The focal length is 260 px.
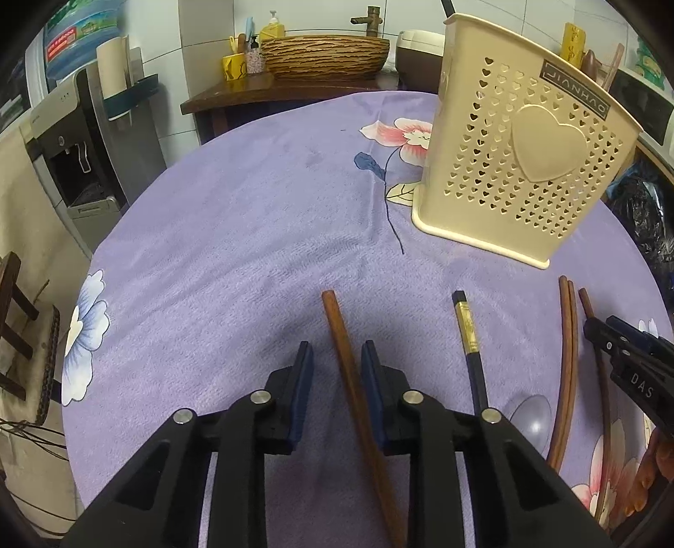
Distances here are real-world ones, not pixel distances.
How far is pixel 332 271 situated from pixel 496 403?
0.125 metres

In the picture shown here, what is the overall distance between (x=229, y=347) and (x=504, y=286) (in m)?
0.181

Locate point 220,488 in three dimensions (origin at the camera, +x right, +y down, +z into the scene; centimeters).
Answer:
(-2.7, 4.9, 4.0)

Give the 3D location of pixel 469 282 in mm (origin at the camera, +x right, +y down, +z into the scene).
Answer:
(88, 5, 157)

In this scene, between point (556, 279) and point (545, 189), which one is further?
point (556, 279)

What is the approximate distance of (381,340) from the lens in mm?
131

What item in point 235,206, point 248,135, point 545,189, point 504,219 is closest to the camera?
point 545,189

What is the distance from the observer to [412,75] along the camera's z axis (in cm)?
48.3

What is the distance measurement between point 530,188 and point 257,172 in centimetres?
22.4

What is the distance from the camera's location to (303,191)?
205mm

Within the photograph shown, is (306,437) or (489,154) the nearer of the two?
(306,437)

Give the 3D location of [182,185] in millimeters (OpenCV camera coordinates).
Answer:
(-155, -90, 216)

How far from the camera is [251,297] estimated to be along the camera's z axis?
0.144m

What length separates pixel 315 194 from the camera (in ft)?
0.662

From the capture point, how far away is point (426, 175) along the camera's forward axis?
0.553 feet

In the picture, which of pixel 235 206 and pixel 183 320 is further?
pixel 235 206

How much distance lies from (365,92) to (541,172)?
13.71 inches

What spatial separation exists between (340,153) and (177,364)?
233mm

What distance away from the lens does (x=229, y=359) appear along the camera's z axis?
0.398 ft

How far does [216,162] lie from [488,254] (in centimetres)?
27.6

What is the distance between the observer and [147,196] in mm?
209

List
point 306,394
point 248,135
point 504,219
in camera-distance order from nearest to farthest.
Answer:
point 306,394 → point 504,219 → point 248,135

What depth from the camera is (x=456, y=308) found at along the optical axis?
14.3 cm
